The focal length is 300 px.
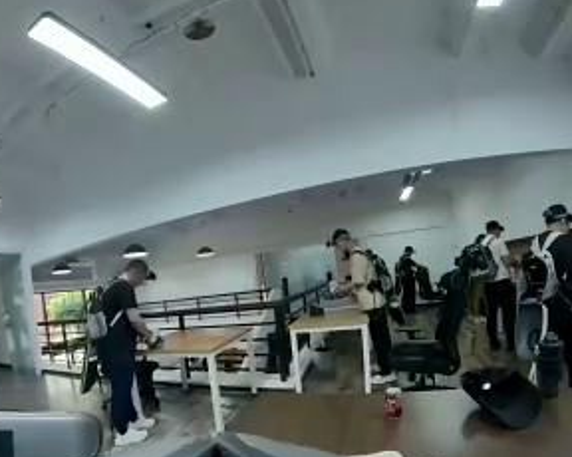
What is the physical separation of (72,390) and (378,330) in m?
4.003

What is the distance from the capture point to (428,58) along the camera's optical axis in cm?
303.0

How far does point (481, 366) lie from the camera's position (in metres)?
2.975

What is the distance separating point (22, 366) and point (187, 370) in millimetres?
3586

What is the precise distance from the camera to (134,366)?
214.0 cm

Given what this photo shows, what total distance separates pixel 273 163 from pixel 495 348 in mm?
3627

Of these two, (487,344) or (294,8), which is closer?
(294,8)

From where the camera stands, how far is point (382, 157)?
9.909ft

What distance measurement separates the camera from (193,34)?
5.636ft

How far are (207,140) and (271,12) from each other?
1.586 meters

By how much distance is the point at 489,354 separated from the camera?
3304mm

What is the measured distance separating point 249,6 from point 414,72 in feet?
5.759

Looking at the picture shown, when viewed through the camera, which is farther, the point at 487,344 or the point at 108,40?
the point at 487,344

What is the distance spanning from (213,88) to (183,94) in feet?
1.184

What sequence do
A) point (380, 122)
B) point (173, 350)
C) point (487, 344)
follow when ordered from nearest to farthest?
point (173, 350), point (380, 122), point (487, 344)

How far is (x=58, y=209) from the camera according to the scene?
13.086 ft

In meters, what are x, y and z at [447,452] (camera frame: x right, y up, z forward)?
(0.448, -0.542, 0.618)

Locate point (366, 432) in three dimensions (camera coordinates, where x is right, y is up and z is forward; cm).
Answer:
(26.7, -59.2, 77.6)

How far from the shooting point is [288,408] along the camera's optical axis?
3.281ft

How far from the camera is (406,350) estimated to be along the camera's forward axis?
7.988 feet

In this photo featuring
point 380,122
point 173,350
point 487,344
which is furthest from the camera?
point 487,344

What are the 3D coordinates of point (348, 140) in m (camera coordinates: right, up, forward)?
(0.646, 0.903, 3.125)

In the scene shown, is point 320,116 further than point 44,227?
No
